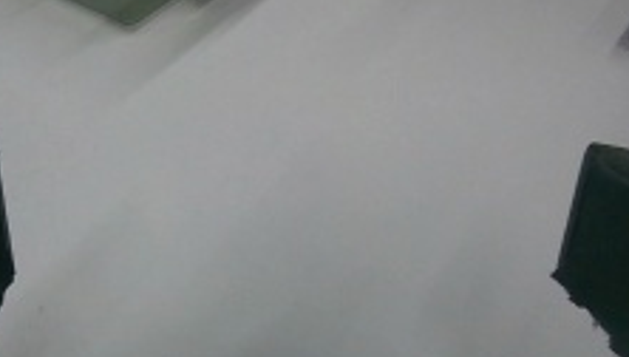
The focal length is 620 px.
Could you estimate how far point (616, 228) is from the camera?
around 8.8 cm

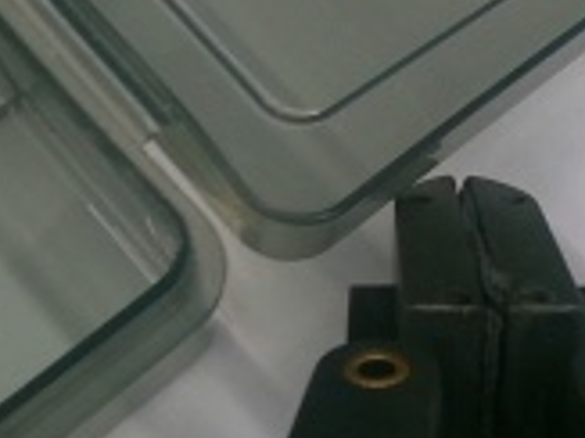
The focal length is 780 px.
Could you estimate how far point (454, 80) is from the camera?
around 11.9 cm

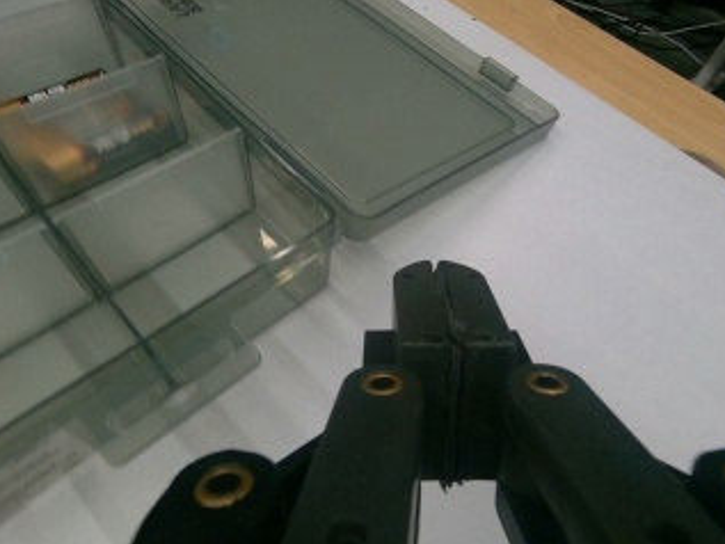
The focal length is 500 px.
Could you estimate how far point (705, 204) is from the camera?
around 22.4 cm

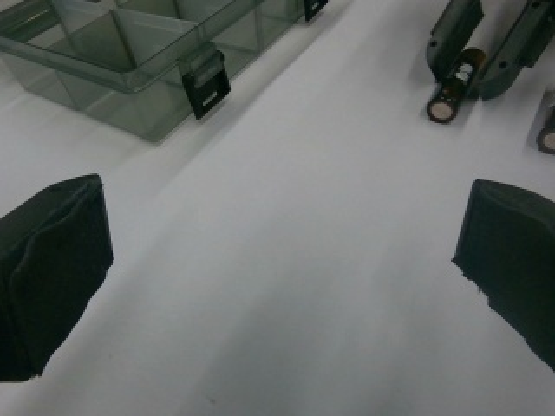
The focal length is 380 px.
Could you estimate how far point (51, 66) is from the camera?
around 18.3 cm

